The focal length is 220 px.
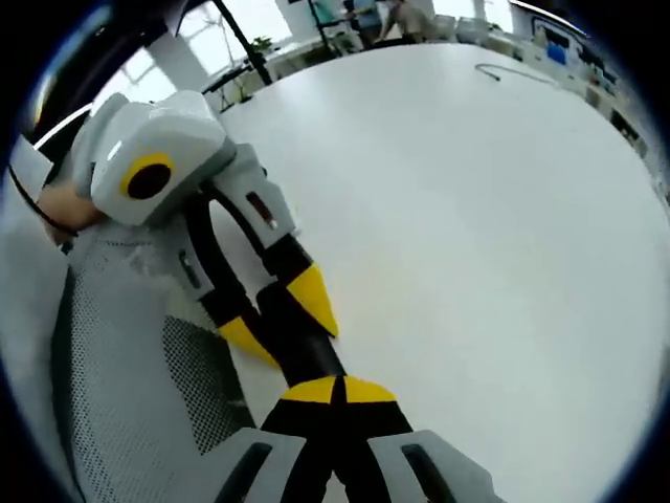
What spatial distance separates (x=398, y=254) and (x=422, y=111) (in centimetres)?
22.6

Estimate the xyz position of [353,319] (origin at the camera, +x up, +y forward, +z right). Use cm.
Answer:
(-3.3, 14.9, 1.2)

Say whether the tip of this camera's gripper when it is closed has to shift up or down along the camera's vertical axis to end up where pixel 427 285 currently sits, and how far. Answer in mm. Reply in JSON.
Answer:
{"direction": "up", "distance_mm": 45}

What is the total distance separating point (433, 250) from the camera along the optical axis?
0.495 feet

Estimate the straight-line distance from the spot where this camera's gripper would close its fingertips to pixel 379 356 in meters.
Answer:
0.02

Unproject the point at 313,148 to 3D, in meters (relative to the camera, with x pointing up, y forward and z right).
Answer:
(0.152, 0.244, -0.027)

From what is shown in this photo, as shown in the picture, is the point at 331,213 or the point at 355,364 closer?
the point at 355,364

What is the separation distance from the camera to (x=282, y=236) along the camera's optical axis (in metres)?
0.12

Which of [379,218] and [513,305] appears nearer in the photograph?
[513,305]

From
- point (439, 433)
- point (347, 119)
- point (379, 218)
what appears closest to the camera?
point (439, 433)

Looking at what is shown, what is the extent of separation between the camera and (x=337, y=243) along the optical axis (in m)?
0.18

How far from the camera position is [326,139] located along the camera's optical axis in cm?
24.5

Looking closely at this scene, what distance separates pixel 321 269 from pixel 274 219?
6.5 centimetres

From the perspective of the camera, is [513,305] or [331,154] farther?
[331,154]

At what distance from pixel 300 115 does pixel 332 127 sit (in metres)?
0.10

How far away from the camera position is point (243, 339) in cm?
12.7

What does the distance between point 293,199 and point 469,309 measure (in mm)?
185

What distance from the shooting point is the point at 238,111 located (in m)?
0.45

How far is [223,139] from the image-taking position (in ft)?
0.28

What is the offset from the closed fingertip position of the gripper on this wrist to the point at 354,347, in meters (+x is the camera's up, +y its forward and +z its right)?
(0.005, 0.014, 0.001)

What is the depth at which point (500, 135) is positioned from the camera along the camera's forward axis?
177 millimetres

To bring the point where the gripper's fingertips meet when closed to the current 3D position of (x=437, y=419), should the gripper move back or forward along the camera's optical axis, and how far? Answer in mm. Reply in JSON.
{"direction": "back", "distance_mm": 22}

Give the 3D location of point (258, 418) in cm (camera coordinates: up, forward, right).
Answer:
(-11.5, 13.7, -6.0)

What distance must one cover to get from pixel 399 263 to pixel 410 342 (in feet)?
0.18

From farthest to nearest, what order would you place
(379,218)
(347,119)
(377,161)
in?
(347,119) > (377,161) > (379,218)

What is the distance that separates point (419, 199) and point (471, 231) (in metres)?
0.05

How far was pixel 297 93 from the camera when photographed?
1.209 ft
